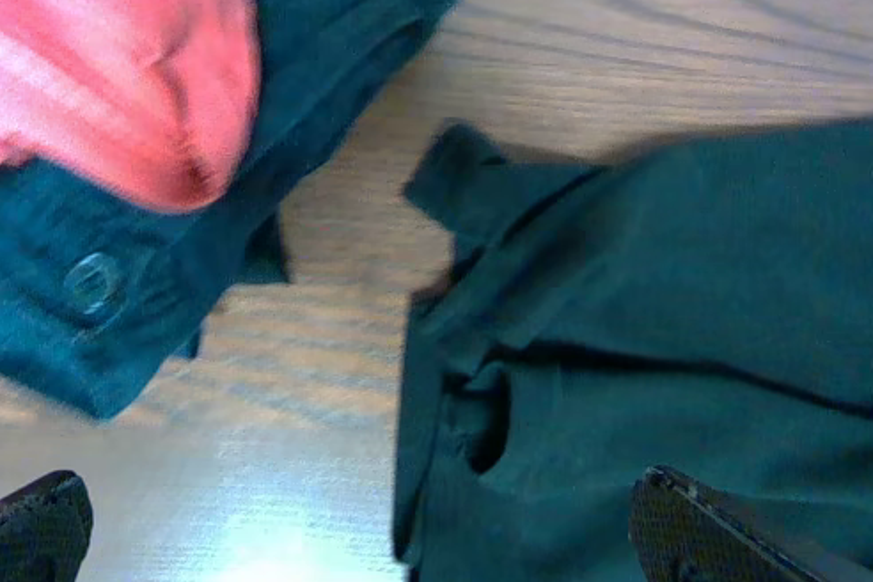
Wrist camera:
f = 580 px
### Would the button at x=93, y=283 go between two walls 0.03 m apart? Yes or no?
yes

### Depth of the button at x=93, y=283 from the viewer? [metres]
It's about 0.184 m away.

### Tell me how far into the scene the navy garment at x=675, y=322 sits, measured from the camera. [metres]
The depth is 0.288 m.

